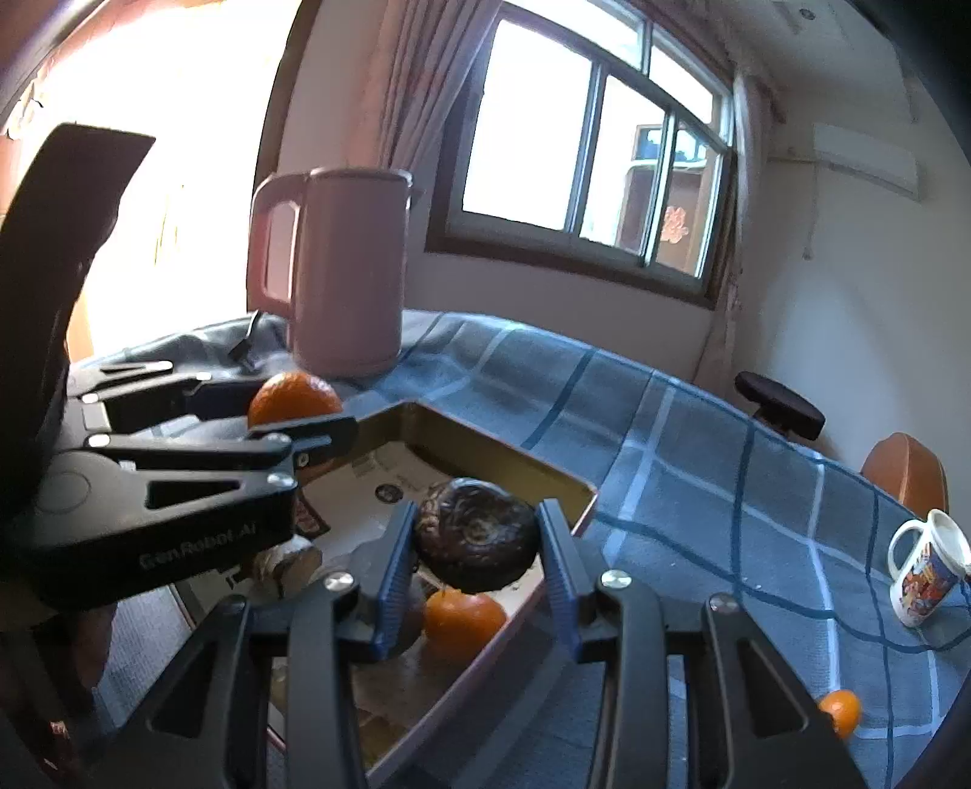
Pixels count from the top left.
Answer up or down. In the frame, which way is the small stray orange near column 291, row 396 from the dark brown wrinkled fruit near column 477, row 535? up
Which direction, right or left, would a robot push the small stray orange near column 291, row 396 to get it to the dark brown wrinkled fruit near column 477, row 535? right
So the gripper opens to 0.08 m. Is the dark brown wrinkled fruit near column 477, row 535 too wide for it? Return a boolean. false
